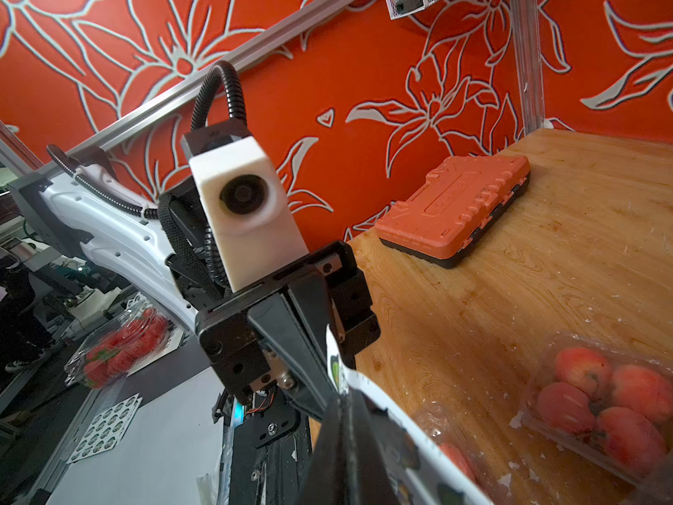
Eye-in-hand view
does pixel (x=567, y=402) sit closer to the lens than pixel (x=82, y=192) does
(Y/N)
Y
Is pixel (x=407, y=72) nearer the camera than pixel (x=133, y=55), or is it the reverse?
pixel (x=133, y=55)
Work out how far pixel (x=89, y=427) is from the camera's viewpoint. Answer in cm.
62.8
